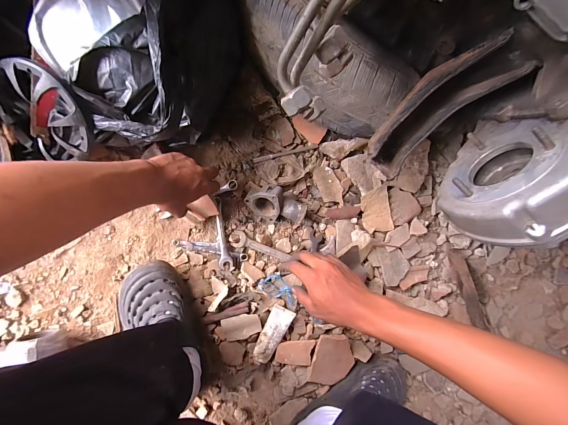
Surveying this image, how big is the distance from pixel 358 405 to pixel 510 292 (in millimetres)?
450

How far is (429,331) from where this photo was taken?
30.3cm

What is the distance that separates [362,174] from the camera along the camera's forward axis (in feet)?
1.826

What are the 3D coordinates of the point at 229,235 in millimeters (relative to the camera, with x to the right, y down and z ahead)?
(-110, 46, 534)

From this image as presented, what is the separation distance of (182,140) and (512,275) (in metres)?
0.777

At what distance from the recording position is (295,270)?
42.4 cm

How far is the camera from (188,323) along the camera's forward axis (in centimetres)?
46.5

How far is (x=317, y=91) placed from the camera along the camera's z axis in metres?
0.446

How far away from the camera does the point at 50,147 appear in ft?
1.412

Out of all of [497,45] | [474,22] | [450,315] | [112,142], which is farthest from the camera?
[450,315]

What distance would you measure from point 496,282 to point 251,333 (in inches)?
22.21

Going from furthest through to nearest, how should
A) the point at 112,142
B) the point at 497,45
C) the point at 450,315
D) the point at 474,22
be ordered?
the point at 450,315, the point at 112,142, the point at 474,22, the point at 497,45

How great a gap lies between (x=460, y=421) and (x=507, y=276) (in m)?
0.333

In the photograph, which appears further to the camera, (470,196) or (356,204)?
(356,204)

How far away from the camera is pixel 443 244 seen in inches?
23.24

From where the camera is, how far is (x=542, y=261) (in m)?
0.621

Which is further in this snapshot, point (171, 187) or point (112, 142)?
point (112, 142)

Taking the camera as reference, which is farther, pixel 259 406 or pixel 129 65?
pixel 259 406

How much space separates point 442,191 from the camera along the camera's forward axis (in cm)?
37.5

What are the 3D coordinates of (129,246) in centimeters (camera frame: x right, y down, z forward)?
(-29.7, 6.5, 50.8)

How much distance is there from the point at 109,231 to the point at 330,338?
471mm

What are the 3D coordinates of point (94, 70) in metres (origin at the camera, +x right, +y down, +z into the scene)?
(-0.273, -0.205, 0.380)

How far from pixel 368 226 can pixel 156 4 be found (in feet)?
1.639
